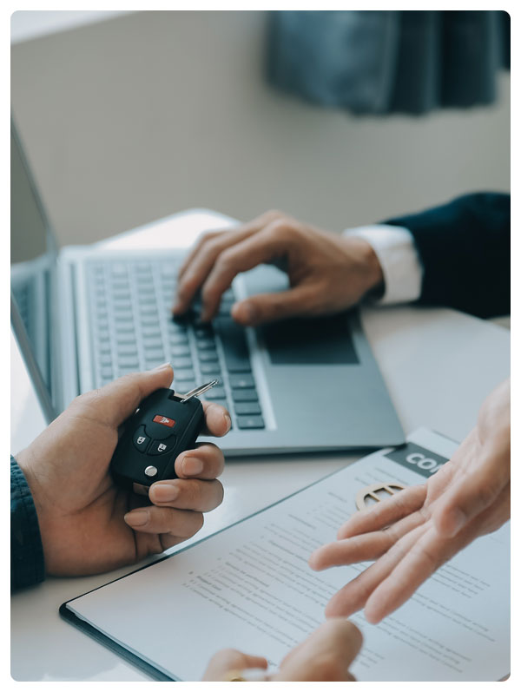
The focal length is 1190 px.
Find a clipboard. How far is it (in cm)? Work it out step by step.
Pixel: (243, 634)
Opposite edges: (59, 609), (507, 571)
Span in the image = sqrt((507 - 59)**2 + (609 - 571)**2) = 450 px
Physical span ~ 21.6 cm
Depth = focal length * physical span / span in the image = 1190 * 21.6 / 450 = 57.1 cm
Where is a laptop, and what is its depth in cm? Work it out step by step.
Pixel: (140, 332)
Opposite edges: (11, 266), (404, 436)
Span in the image = sqrt((404 - 11)**2 + (436 - 266)**2) = 428 px
Physical span ~ 27.0 cm
Depth = focal length * physical span / span in the image = 1190 * 27.0 / 428 = 75.1 cm
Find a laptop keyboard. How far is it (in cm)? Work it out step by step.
Pixel: (168, 339)
Opposite edges: (87, 275), (264, 425)
Span in the image = sqrt((264 - 87)**2 + (425 - 275)**2) = 232 px
Physical span ~ 14.9 cm
Depth = focal length * physical span / span in the image = 1190 * 14.9 / 232 = 76.4 cm
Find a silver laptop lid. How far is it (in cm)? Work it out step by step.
Pixel: (31, 274)
Opposite edges: (13, 123), (49, 418)
Span in the image = sqrt((49 - 13)**2 + (418 - 123)**2) = 297 px
Physical span ~ 18.6 cm
Depth = focal length * physical span / span in the image = 1190 * 18.6 / 297 = 74.5 cm
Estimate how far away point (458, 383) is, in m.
0.743
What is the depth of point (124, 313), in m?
0.794
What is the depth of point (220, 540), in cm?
61.4
